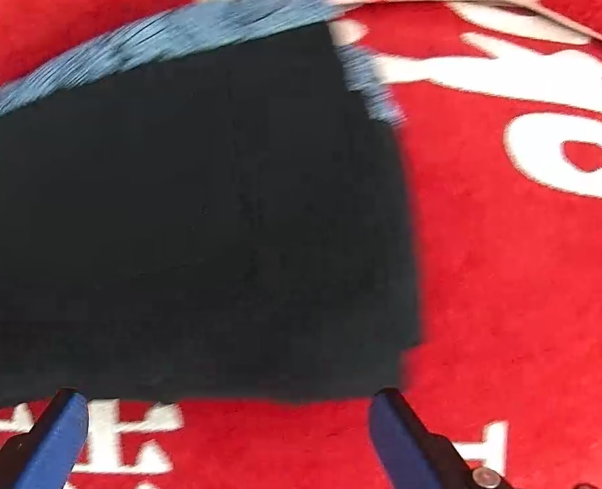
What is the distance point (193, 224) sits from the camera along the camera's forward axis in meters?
0.163

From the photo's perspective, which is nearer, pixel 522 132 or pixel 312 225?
pixel 312 225

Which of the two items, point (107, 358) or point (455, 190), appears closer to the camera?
point (107, 358)

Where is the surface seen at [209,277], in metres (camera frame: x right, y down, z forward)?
(-0.036, 0.013, 0.157)

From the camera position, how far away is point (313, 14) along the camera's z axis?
16.7 cm

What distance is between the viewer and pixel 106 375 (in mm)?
149

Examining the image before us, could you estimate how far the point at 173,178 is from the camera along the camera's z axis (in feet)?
0.551

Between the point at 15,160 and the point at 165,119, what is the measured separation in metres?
0.091

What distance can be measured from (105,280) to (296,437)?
11.8cm

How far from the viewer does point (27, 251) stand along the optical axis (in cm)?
16.6

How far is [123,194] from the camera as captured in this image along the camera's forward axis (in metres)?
0.168

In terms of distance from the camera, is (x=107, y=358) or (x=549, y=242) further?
(x=549, y=242)

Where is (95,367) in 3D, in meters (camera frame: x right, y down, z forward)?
(-0.085, 0.051, 0.149)

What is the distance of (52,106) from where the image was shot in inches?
7.12

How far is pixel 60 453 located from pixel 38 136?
0.171m

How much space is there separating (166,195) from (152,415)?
120 millimetres

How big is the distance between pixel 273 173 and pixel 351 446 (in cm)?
13.2

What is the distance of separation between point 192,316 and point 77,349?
0.183 ft

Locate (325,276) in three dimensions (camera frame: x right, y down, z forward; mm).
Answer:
(9, 12, 153)

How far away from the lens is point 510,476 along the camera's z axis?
0.548 feet

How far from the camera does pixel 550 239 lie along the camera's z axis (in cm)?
19.8
